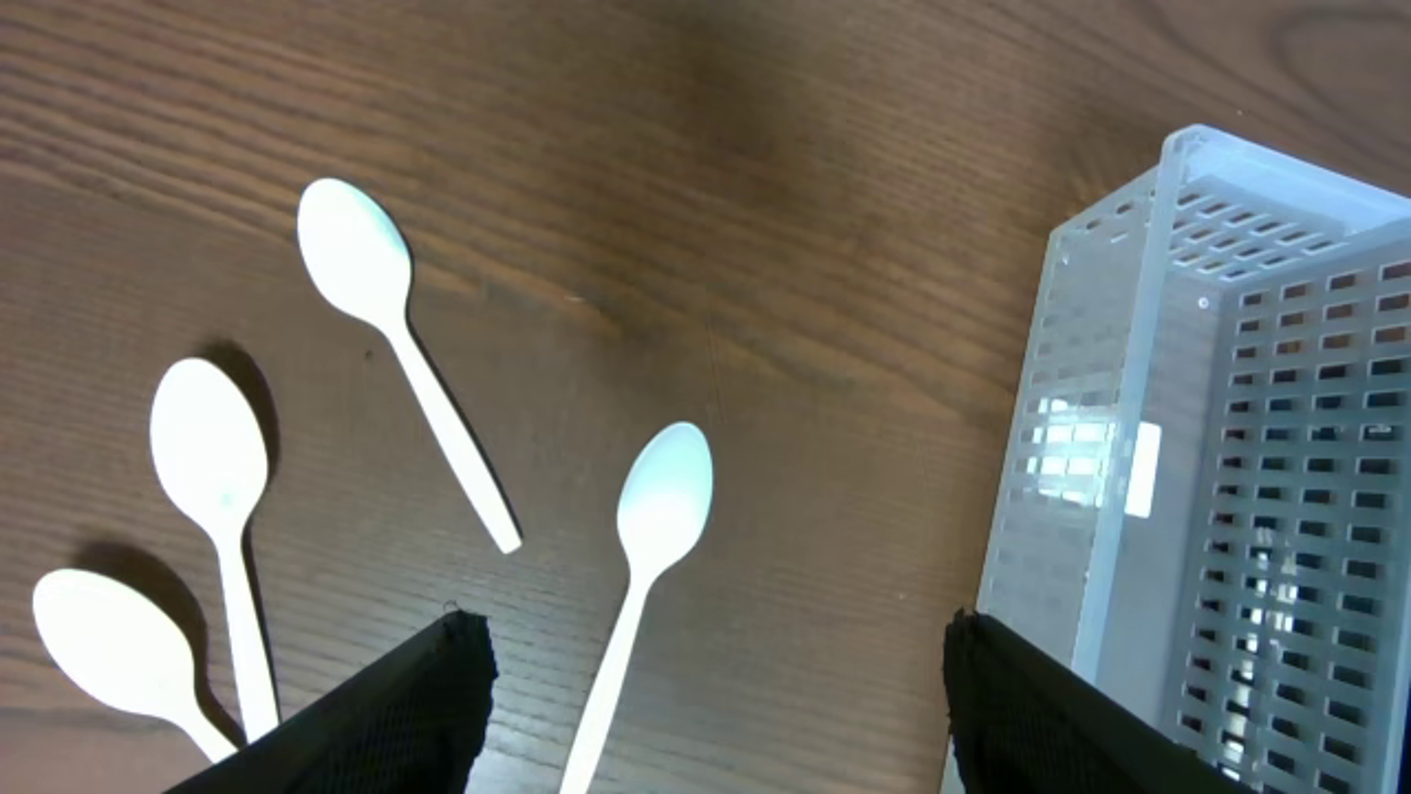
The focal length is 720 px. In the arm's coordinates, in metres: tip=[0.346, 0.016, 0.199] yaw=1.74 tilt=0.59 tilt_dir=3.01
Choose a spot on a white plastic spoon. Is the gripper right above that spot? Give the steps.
White plastic spoon: at (664, 506)
Where the gripper would land: (610, 527)
Offset right in the image ≈ 0.023 m
Offset up in the image ≈ 0.009 m
Image right, in the arm's axes = (cos(yaw), sin(yaw)) = (cos(1.74), sin(1.74)) = (-0.168, 0.986)
Image up, in the arm's axes = (-sin(yaw), cos(yaw)) = (-0.986, -0.168)
Move = offset right · image right + offset up · image up = 0.023 · (-0.168, 0.986) + 0.009 · (-0.986, -0.168) = (-0.013, 0.021) m
New position = tip + move = (0.346, 0.016) + (-0.013, 0.021) = (0.333, 0.037) m
Distance to move = √((-0.013)² + 0.021²) = 0.025 m
Lined up (within 0.02 m)? 0.025 ≥ 0.02, so no
